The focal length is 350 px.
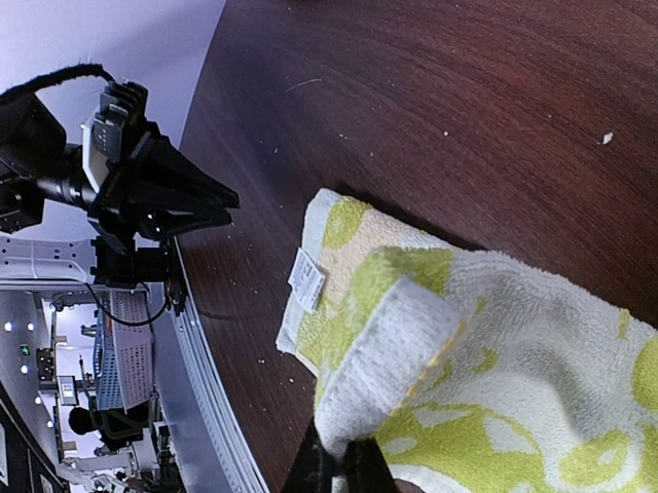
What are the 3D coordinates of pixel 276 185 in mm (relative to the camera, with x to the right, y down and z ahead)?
(-49, -50, 292)

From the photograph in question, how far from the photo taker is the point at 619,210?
0.099 m

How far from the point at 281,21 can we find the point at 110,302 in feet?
2.378

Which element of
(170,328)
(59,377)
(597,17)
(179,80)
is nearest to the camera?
(597,17)

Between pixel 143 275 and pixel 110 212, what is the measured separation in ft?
1.213

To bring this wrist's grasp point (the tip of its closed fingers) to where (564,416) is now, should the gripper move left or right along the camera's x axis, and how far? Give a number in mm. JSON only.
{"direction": "right", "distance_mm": 64}

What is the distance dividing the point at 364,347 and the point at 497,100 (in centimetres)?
13.2

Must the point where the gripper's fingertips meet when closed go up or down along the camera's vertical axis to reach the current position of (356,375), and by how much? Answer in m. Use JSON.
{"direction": "up", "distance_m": 0.028}

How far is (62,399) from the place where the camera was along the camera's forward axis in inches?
94.22

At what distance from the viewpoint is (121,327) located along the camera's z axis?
71.1 centimetres

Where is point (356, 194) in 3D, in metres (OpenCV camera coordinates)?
(0.014, -0.031, 0.213)

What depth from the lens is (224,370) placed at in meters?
0.390

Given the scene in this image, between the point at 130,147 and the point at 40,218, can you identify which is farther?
the point at 40,218

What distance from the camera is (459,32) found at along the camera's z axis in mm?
151

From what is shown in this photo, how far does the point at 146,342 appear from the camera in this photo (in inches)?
30.51

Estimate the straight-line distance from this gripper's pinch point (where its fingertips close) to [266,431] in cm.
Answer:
26.1

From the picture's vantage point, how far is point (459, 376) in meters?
0.084

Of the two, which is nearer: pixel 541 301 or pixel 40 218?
pixel 541 301

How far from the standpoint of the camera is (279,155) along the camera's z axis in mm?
291

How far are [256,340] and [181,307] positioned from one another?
277 millimetres

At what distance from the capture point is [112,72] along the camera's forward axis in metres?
0.478

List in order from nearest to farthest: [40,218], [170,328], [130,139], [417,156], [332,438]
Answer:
[332,438] → [417,156] → [130,139] → [40,218] → [170,328]

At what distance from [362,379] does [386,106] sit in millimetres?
169

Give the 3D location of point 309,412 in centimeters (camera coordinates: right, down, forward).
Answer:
(-1.9, 13.0, 24.9)

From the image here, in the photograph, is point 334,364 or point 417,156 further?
point 417,156

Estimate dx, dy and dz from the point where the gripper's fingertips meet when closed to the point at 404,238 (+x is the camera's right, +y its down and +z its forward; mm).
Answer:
(33, -57, 80)

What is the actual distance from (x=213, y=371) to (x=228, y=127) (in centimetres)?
31.2
